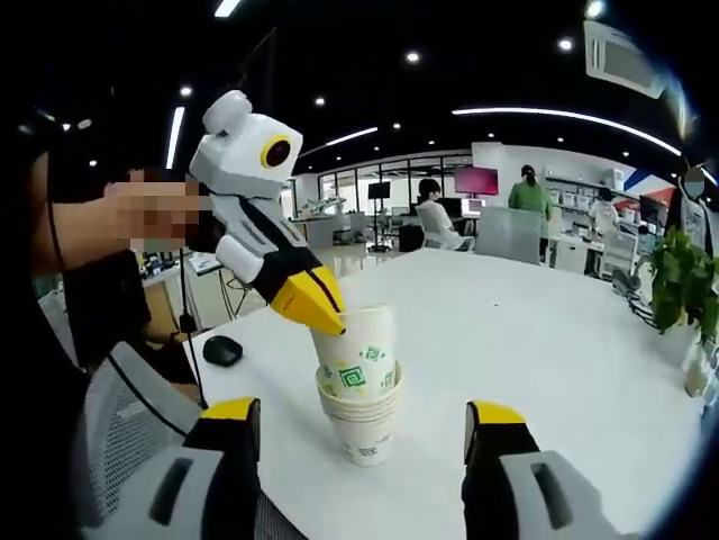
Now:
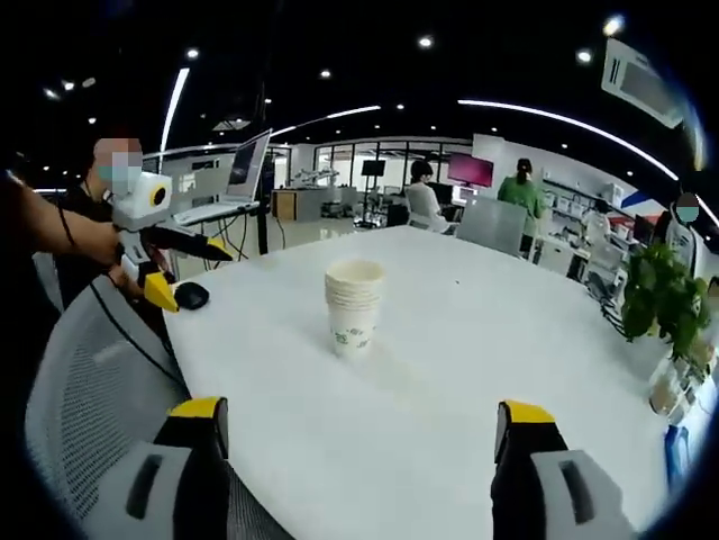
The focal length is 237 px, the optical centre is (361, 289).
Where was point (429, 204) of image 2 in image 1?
[440, 220]
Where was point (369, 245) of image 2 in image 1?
[392, 275]
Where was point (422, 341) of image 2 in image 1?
[478, 376]
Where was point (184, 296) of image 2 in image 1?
[215, 352]
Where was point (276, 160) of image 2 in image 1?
[282, 193]
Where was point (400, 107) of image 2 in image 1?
[397, 126]
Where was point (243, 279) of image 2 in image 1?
[273, 327]
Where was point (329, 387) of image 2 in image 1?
[399, 442]
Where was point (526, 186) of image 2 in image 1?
[535, 190]
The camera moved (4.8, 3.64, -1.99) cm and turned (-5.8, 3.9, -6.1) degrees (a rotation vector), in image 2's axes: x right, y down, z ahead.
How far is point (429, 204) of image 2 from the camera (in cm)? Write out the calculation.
Same point in image 1: (440, 220)
Lens distortion: too large to triangulate
Depth ≈ 211.6 cm
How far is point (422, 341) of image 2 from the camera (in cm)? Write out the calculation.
Same point in image 1: (478, 376)
Lens distortion: too large to triangulate
Depth ≈ 36.2 cm
